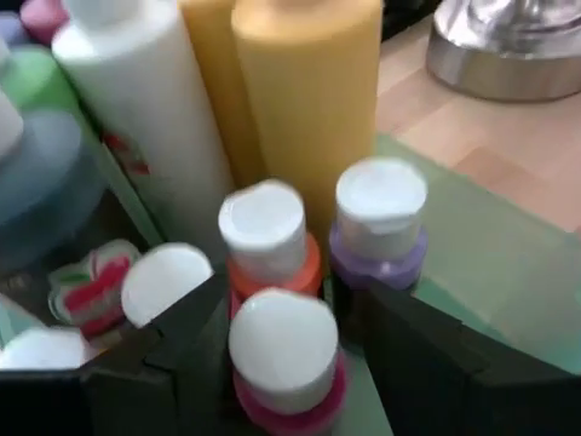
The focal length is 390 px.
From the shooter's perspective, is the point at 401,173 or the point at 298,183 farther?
the point at 298,183

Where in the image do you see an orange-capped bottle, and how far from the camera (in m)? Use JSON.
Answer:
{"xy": [266, 236], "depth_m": 0.113}

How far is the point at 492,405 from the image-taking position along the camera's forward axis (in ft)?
0.182

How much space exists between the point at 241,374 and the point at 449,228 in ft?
0.573

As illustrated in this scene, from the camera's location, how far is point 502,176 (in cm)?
25.0

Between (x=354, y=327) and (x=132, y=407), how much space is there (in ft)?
0.438

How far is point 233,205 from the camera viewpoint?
0.402ft

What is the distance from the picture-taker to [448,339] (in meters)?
0.070

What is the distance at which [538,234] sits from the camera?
222 mm

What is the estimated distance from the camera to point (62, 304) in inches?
4.11

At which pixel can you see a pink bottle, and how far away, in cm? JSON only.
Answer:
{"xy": [283, 406], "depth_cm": 9.7}

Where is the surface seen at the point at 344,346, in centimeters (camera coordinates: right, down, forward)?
(2.5, 6.2, 19.0)

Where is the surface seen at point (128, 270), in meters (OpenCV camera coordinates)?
(-0.049, 0.016, 0.114)

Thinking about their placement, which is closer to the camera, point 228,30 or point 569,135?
point 228,30

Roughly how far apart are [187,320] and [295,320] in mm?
31

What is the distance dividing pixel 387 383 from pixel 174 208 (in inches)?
4.97

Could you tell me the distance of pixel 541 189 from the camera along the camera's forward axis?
0.241m

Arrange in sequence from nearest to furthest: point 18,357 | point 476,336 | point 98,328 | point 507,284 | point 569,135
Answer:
1. point 476,336
2. point 18,357
3. point 98,328
4. point 507,284
5. point 569,135

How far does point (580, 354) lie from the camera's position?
0.591ft
